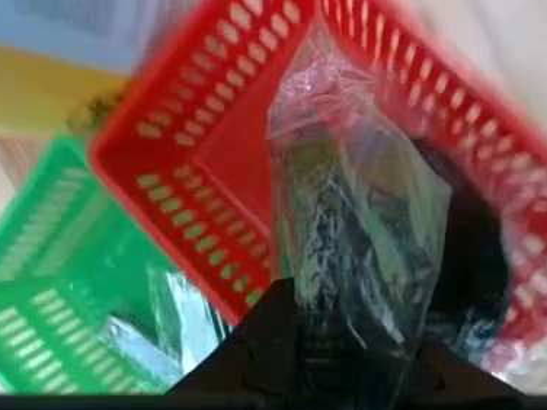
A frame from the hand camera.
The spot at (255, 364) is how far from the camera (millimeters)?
66 mm.

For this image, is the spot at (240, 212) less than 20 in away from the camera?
Yep.

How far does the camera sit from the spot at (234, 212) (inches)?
8.6 in.

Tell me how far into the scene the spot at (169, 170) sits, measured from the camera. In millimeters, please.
207 mm.

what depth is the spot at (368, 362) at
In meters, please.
0.074 m.

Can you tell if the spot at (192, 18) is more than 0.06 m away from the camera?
Yep.

